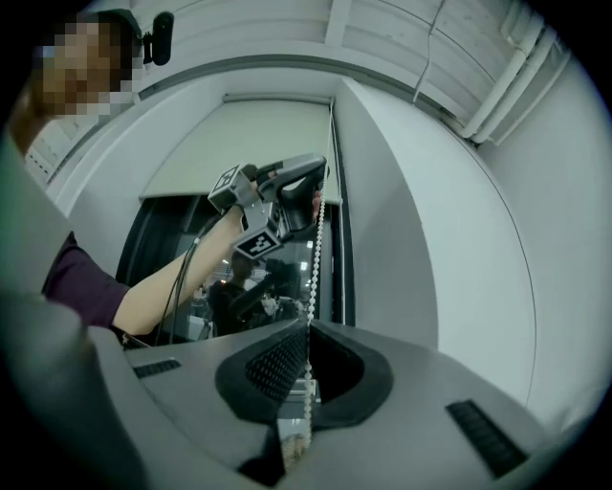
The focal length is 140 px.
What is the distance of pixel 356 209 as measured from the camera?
389 millimetres

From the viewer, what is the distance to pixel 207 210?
432mm

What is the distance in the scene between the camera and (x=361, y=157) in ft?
1.183

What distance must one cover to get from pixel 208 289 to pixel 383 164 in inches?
20.98

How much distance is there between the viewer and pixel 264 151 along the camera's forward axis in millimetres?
483

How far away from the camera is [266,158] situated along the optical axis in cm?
46.8

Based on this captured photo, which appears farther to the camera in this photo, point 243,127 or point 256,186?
point 243,127

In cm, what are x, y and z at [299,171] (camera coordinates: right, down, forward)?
(-1.2, -10.7, 20.2)

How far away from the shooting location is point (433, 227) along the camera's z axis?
16.8cm

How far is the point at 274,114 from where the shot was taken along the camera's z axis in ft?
2.024

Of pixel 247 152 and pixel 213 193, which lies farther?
pixel 247 152

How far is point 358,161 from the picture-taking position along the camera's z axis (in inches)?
15.33

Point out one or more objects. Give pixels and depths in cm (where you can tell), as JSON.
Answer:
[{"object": "chain", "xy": [317, 250]}, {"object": "blind", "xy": [257, 133], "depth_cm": 52.9}]

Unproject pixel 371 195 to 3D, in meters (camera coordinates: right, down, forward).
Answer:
(0.148, -0.112, 0.312)

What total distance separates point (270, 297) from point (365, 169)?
0.422 m

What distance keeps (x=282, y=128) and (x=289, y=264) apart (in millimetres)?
616

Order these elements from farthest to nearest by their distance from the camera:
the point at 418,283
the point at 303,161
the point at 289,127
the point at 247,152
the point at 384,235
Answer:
the point at 289,127, the point at 247,152, the point at 384,235, the point at 303,161, the point at 418,283

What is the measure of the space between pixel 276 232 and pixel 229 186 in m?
0.106
